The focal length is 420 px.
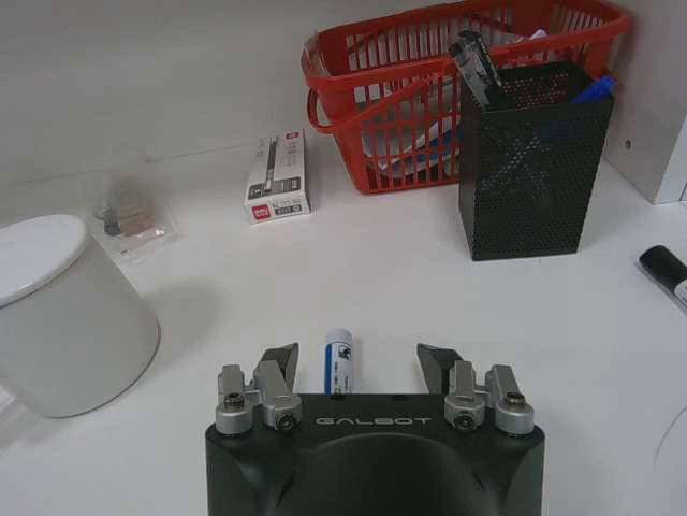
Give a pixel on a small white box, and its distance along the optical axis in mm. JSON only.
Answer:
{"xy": [279, 178], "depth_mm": 400}

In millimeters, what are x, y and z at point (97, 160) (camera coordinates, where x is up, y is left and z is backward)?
(132, 316, -544)

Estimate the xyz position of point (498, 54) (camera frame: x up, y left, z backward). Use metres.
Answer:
(0.141, -0.109, -0.283)

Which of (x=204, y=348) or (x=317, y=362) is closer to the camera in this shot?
(x=317, y=362)

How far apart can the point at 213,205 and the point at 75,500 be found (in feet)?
0.92

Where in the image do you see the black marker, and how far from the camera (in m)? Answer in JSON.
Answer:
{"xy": [664, 269], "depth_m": 0.251}

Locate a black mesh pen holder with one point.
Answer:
[532,156]

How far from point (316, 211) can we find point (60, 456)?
0.26 meters

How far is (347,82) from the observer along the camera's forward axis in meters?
0.30

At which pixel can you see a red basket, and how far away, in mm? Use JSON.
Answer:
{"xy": [429, 75], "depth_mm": 297}

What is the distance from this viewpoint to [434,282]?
0.29 m

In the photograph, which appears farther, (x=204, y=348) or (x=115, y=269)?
(x=204, y=348)

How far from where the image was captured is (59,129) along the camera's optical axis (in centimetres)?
51.6

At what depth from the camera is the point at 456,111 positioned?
0.33 meters

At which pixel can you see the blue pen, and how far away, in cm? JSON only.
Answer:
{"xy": [595, 89], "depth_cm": 22.5}

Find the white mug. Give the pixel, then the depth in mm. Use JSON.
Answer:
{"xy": [62, 314], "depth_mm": 224}

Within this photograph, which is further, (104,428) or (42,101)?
(42,101)

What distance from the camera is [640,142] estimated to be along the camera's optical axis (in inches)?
12.59

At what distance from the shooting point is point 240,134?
0.52 metres

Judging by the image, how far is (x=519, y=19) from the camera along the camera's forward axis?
0.42 metres

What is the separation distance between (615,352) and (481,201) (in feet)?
0.38

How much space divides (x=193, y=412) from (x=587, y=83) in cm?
30.5

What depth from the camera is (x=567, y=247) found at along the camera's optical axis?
0.29 m
